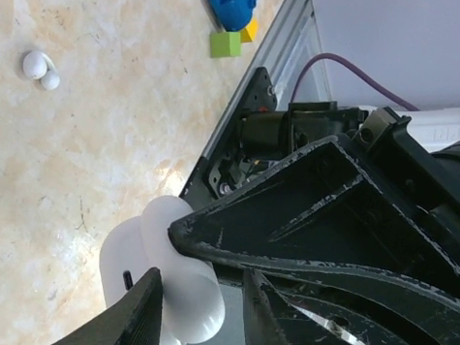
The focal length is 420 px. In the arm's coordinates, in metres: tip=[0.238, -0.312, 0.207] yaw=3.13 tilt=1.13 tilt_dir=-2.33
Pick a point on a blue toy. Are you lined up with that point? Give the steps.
Blue toy: at (234, 13)
Where the gripper would land if lowered vertically: (191, 277)
Offset right in the picture ≈ 0.295 m
Offset up in the picture ≈ 0.205 m
Picture right, in the arm's axes = (cos(yaw), sin(yaw)) = (cos(3.13), sin(3.13)) = (-1.000, 0.012)
Picture up, in the arm's axes = (-sin(yaw), cos(yaw)) = (-0.012, -1.000)
Move = offset right · picture right + offset up · picture up = 0.295 · (-1.000, 0.012) + 0.205 · (-0.012, -1.000) = (-0.297, -0.201) m
Target = tip + move = (0.238, -0.312) + (-0.297, -0.201) = (-0.059, -0.513) m
Distance to move = √((-0.297)² + (-0.201)²) = 0.359 m
Lined up (within 0.02 m)? 0.359 ≥ 0.02, so no
